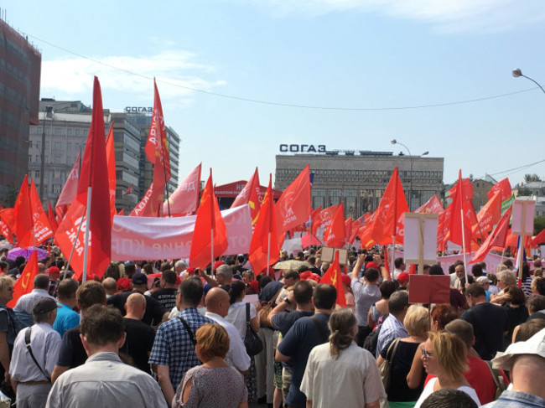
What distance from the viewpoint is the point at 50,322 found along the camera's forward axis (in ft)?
19.0

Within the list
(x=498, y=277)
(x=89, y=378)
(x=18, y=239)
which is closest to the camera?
(x=89, y=378)

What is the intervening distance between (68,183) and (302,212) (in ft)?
16.0

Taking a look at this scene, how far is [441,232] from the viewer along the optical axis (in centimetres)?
2300

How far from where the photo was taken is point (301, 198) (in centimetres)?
1572

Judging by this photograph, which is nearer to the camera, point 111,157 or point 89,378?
point 89,378

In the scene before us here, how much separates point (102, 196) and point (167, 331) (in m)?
2.98

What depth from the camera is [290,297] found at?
719 cm

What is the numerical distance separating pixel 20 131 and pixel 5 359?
70.3 meters

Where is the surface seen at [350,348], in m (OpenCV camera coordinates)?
(0.54, 1.01, 5.13)

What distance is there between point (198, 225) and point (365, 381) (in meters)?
6.75

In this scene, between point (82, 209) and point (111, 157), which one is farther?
point (111, 157)

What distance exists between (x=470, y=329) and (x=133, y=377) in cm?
225

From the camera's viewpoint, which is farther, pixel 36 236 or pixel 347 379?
pixel 36 236

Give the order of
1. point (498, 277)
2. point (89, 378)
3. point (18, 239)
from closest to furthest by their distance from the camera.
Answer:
point (89, 378)
point (498, 277)
point (18, 239)

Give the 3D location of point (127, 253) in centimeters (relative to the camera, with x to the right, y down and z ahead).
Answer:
(-233, 80, 1184)

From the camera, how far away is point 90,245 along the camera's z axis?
7.74m

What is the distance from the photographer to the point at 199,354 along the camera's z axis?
181 inches

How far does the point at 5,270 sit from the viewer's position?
509 inches

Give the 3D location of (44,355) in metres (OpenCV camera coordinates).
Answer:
(-1.74, 1.15, 5.59)

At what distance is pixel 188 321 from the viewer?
18.1 feet

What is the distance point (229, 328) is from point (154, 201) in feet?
30.4

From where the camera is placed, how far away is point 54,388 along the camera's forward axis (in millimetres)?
3652
